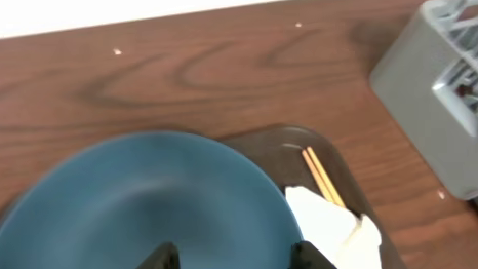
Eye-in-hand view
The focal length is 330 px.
Query: Toward the black tray at pixel (271,146): must the smooth dark-blue plate at pixel (157,187) shift left or right in the frame?
a) left
b) right
Result: b
Query: On screen, is the smooth dark-blue plate at pixel (157,187) positioned down or up compared with the black tray at pixel (271,146)?
a) down
b) up
Result: a
Query: Would moving the gripper ahead by 7 cm carry its fingertips past the smooth dark-blue plate at pixel (157,187)?
a) Yes
b) No
Result: b
